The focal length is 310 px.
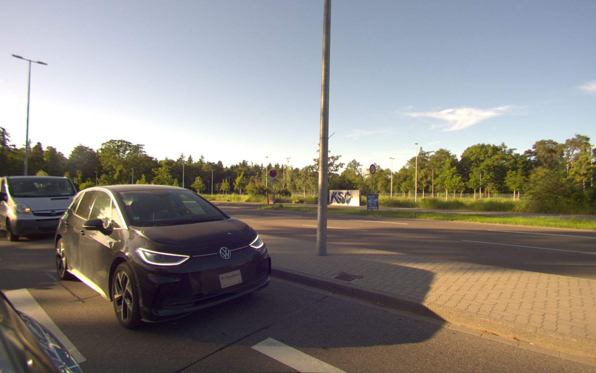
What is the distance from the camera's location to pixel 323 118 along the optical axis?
6.15m

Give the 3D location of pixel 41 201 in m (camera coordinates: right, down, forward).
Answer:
(-7.73, 0.49, 9.51)

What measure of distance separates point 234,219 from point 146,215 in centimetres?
164

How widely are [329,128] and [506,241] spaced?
6448 millimetres

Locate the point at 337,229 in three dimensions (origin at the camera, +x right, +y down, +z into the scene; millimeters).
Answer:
(1624, 1562, 11283)

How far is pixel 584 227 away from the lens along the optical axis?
482 inches

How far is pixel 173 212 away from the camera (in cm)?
536

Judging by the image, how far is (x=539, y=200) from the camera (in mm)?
20861

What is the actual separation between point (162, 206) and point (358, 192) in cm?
2382

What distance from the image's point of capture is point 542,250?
7209mm

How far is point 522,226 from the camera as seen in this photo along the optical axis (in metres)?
13.3

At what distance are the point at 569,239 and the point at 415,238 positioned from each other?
4.43 m

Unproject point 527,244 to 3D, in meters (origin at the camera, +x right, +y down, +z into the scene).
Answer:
(6.08, 1.50, 8.05)

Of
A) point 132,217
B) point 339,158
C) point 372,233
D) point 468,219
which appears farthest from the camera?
point 339,158

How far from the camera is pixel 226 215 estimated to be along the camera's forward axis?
4727 millimetres

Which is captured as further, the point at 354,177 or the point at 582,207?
the point at 354,177

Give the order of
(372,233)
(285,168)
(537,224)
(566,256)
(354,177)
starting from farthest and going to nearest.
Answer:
(285,168) > (354,177) > (537,224) > (372,233) > (566,256)

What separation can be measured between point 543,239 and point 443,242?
3.41 meters

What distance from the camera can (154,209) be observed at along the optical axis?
5.23m

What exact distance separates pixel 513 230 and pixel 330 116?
940 centimetres

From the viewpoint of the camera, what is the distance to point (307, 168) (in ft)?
105

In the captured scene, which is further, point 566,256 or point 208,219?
point 566,256

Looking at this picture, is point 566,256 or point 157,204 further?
point 566,256
